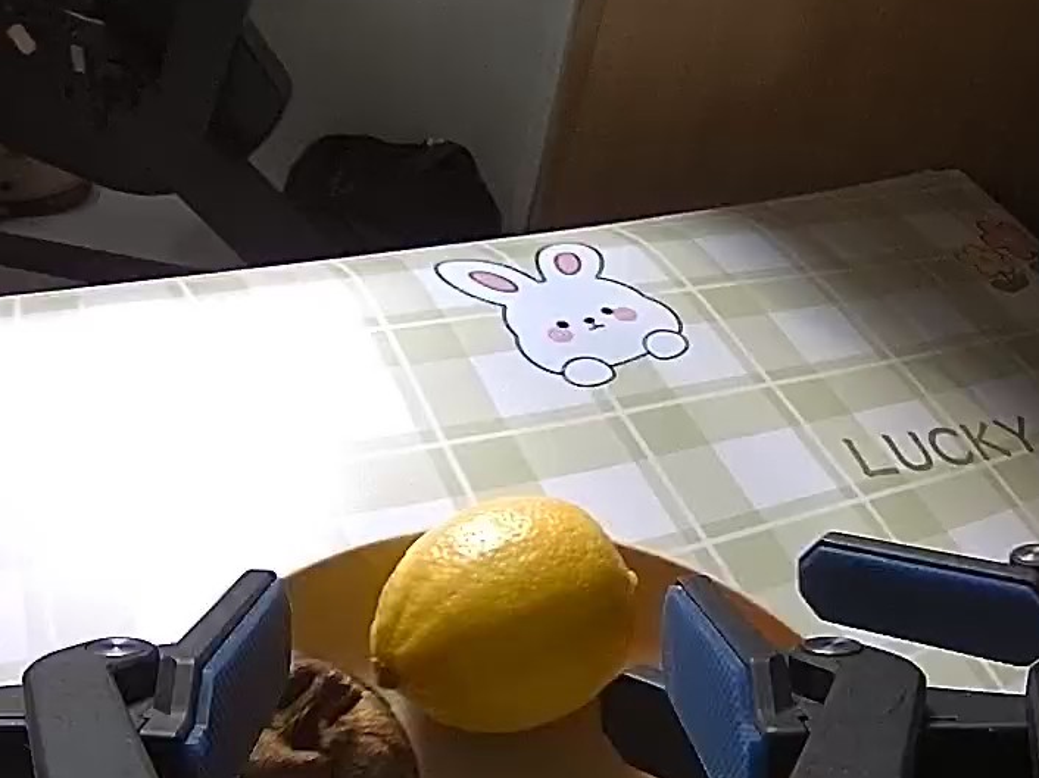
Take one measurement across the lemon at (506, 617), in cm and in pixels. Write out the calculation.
True size ≈ 6.0 cm
Opposite edges: (418, 705), (600, 524)
Size in pixels = √((600 - 418)² + (705 - 524)²) = 257 px
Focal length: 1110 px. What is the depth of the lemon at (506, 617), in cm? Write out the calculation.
Distance = focal length · true size / size in pixels = 1110 · 6.0 / 257 = 25.9 cm
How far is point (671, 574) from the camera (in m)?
0.290
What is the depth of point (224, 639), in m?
0.122
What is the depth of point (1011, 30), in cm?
53.2
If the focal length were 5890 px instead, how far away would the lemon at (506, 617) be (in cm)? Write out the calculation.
Distance = focal length · true size / size in pixels = 5890 · 6.0 / 257 = 137.5 cm
